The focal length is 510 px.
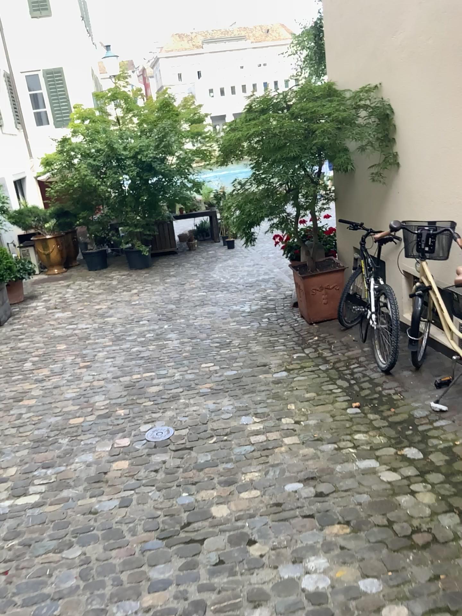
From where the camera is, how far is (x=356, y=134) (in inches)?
167

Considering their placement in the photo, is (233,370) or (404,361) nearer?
(404,361)

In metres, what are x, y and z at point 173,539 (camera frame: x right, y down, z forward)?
(-0.26, 1.10, 2.37)

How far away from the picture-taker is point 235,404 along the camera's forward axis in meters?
3.73

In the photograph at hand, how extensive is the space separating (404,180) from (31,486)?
11.3 feet

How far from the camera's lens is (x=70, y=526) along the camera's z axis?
2.55 m

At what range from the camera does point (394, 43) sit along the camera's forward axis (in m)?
3.90

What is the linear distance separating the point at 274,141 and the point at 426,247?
1685mm

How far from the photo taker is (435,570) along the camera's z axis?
2.03 m

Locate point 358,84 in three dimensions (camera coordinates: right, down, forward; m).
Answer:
(1.20, -2.03, 4.80)

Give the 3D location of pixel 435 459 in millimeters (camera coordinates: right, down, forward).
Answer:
(1108, 854, 2770)

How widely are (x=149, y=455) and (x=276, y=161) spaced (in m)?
2.70

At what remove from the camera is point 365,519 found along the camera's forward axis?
2.37m

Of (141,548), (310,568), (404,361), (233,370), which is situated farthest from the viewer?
(233,370)

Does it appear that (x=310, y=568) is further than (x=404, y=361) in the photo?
No

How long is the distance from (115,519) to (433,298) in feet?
7.83

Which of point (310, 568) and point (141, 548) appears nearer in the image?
point (310, 568)

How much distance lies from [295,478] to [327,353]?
1903mm

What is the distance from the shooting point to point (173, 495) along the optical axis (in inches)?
106

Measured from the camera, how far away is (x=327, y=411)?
11.4 ft

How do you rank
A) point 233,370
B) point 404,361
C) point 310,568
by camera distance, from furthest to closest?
point 233,370 → point 404,361 → point 310,568

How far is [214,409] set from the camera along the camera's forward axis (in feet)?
12.1

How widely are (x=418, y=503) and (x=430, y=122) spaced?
2.52m
